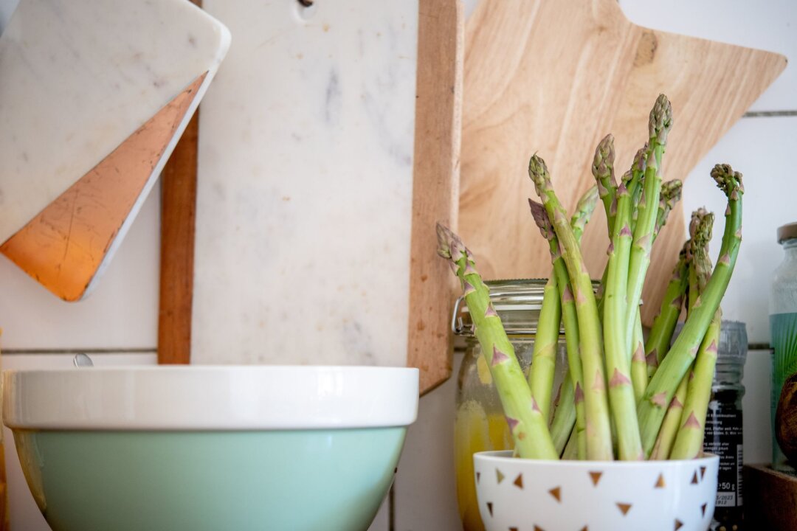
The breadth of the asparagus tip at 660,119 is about 0.012 m.
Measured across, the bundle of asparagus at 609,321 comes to 0.144 m.
